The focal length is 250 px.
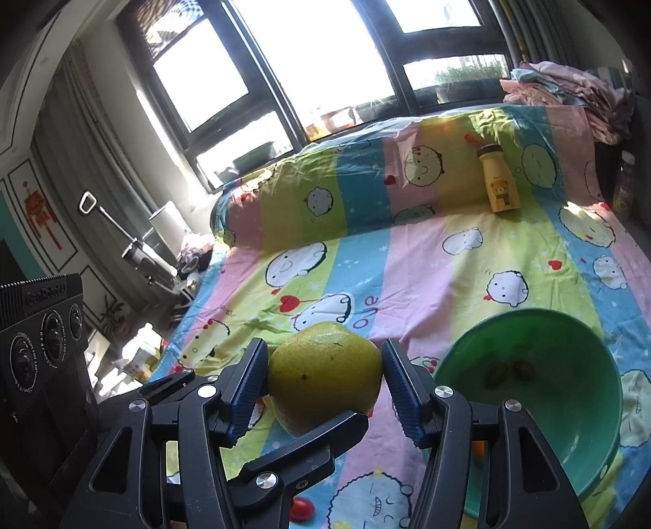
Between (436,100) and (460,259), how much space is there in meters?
1.10

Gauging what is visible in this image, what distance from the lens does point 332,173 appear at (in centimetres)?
58.8

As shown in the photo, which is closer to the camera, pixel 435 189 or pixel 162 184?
pixel 435 189

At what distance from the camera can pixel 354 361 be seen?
10.0 cm

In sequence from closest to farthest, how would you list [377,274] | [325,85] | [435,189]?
1. [377,274]
2. [435,189]
3. [325,85]

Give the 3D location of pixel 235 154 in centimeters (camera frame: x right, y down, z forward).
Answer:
(-51.3, -72.1, 127.0)

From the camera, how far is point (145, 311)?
1943 mm

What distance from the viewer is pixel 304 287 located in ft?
1.65

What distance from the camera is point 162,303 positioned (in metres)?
1.85

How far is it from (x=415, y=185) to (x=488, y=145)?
194 mm

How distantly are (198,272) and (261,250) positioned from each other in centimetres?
32.6

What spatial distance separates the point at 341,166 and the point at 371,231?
18.6 cm

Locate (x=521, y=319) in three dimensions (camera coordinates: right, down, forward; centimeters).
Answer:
(20.5, 4.2, 19.9)

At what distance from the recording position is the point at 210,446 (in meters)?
0.05

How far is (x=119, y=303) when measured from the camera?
6.050 feet

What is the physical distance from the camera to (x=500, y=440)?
1.98 inches

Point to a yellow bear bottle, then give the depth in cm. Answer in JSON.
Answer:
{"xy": [500, 183], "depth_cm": 37.7}

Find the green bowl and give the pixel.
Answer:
(569,390)

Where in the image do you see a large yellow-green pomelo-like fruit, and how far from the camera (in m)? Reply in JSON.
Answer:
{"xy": [325, 366], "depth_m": 0.097}

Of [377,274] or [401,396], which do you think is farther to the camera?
[377,274]
